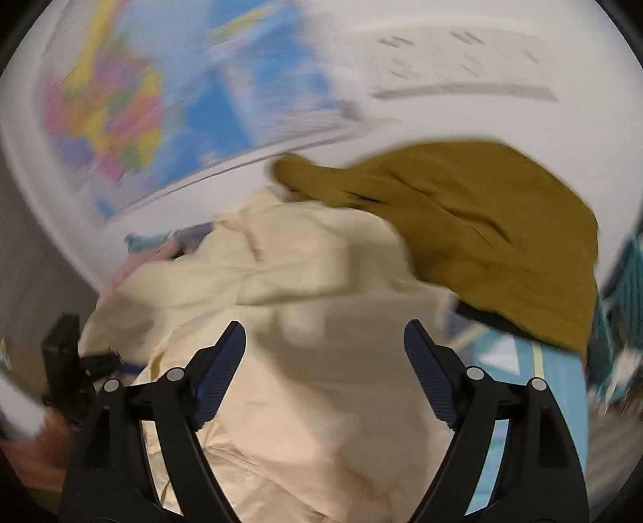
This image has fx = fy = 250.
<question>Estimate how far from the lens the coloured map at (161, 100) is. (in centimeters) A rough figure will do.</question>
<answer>I'd estimate 25 centimeters.</answer>
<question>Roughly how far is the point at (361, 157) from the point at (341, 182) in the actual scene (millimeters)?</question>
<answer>My estimate is 55 millimeters.</answer>
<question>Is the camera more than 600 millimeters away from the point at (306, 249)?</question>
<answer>No</answer>
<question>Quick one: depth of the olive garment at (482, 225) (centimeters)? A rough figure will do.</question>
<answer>Estimated at 22 centimeters.</answer>
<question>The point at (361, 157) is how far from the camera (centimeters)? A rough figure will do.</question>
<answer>Close to 30 centimeters.</answer>
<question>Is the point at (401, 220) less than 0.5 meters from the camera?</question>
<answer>Yes</answer>
